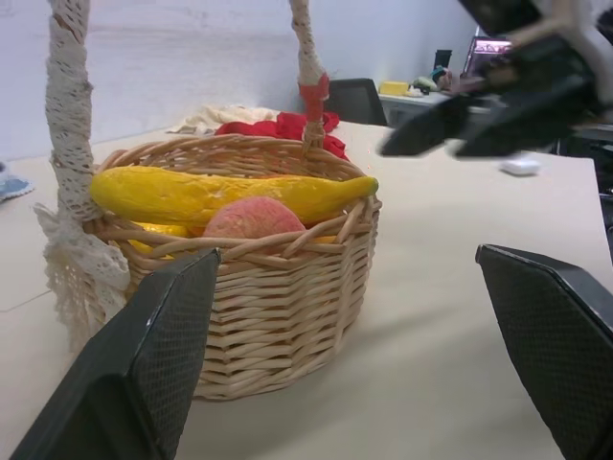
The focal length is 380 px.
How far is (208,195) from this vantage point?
234 mm

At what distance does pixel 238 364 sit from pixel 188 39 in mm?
822

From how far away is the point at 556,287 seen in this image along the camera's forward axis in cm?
7.0

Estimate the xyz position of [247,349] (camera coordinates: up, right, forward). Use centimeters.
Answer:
(-6.7, -3.3, 21.4)

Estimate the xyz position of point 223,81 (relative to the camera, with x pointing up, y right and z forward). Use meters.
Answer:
(0.367, -0.204, 0.929)

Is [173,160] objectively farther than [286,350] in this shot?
Yes

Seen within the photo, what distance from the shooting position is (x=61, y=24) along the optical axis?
0.523ft

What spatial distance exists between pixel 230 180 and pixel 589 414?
0.22 meters

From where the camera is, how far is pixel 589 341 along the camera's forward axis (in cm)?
6.2

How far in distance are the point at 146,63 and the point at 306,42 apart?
675 millimetres

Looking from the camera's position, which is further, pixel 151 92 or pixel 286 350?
pixel 151 92

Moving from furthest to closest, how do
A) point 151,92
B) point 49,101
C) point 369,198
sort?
point 151,92 → point 369,198 → point 49,101

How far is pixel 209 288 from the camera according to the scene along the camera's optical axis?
95 mm

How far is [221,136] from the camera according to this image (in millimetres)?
342

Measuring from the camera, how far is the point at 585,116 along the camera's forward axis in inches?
7.36

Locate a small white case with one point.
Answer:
(520, 165)

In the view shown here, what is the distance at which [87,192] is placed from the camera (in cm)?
19.8

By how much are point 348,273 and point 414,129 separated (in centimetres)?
10.3
